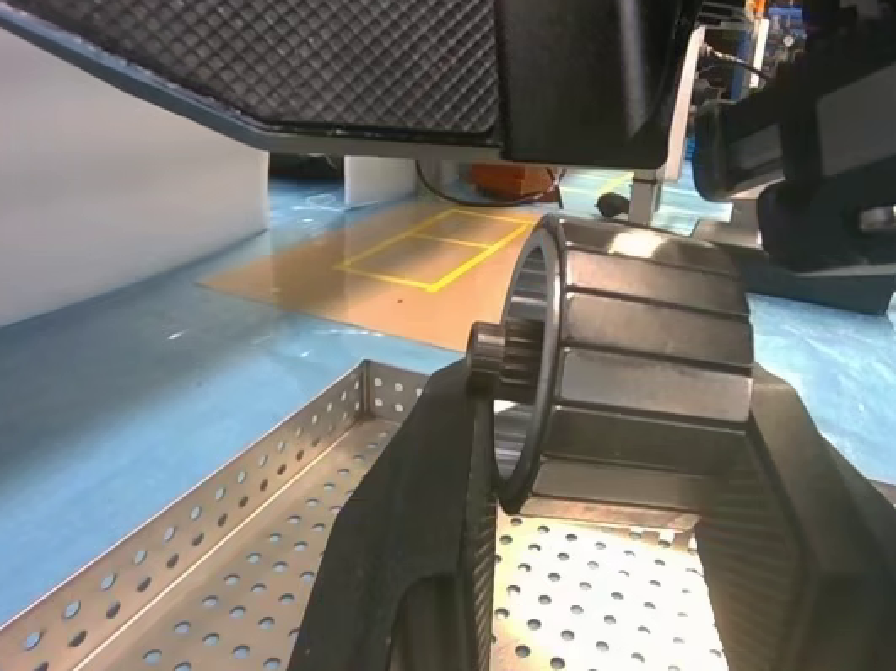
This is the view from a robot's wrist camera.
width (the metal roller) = 3.5 centimetres
